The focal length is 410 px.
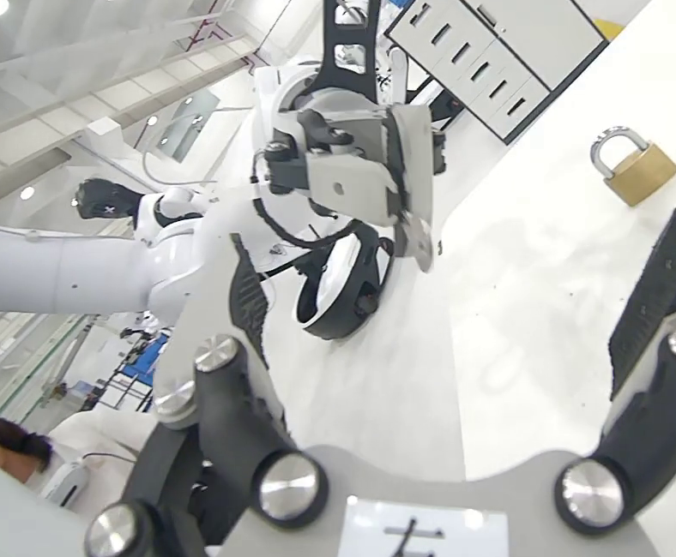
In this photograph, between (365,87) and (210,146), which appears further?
(210,146)

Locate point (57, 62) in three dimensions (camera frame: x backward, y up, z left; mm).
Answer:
(-4431, 2236, 2963)

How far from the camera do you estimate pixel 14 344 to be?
16.890 ft

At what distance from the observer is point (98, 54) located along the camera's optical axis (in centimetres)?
484.2

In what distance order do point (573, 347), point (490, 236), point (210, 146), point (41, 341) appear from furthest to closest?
point (210, 146) > point (41, 341) > point (490, 236) > point (573, 347)

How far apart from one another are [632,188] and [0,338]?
6.256 metres

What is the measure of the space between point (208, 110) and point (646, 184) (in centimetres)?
652.0

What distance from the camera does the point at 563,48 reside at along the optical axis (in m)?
1.780

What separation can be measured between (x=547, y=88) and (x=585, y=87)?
1.919 metres

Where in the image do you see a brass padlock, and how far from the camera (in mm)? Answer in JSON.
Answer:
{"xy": [637, 173], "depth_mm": 247}

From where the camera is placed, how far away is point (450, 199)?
2.483 m

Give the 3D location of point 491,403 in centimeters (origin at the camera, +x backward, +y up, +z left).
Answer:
(-31.6, -9.7, -11.9)

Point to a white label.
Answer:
(421, 554)

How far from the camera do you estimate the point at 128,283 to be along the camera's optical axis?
0.541m

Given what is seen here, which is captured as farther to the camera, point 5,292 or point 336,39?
point 5,292

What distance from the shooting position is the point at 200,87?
5872 mm

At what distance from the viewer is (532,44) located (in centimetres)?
179.7

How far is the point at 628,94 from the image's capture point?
32.1cm

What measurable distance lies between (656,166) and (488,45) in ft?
6.590
